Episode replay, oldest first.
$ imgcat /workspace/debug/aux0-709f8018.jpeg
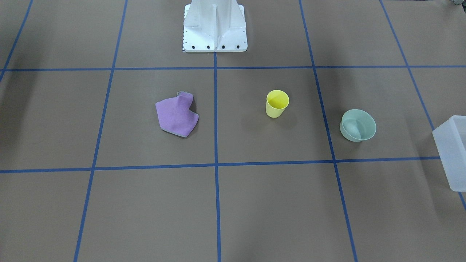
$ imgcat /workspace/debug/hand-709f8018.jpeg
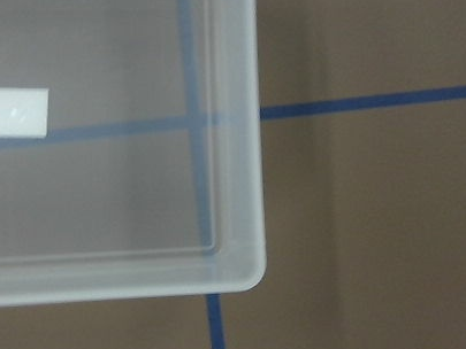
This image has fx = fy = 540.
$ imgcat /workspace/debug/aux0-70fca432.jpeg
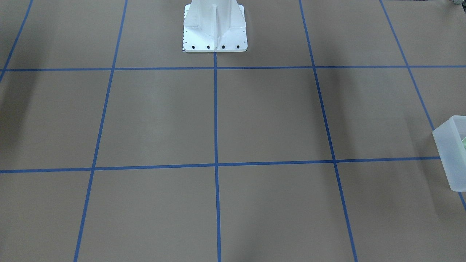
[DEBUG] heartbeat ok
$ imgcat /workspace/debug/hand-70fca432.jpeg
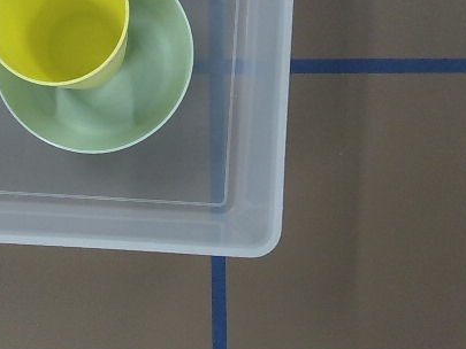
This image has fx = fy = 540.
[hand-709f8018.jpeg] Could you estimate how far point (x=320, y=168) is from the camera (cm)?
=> It's 42.1 cm away.
